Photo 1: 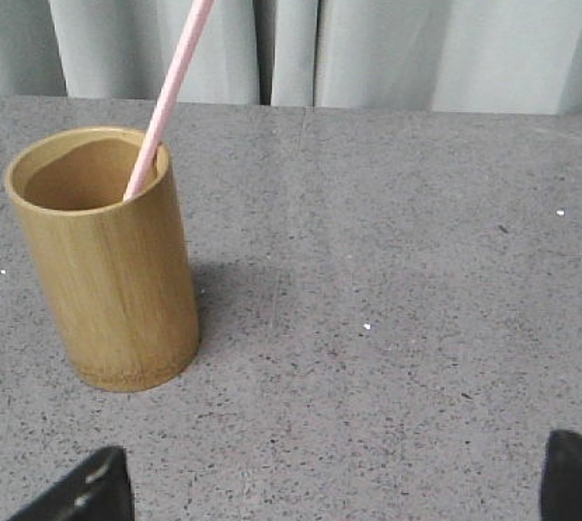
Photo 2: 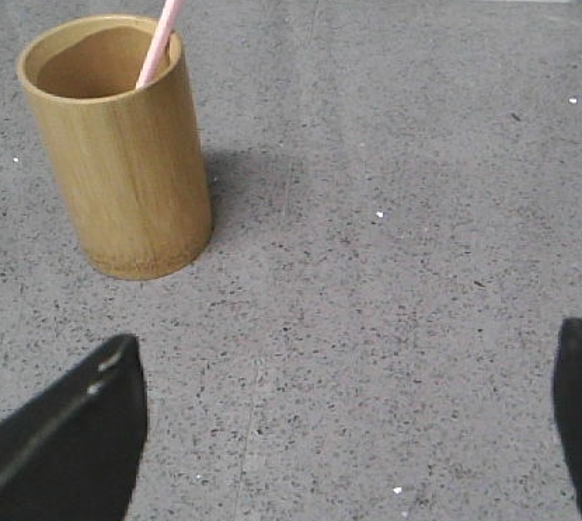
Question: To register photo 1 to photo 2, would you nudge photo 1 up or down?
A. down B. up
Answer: B

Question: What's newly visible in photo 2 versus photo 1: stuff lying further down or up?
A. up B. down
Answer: B

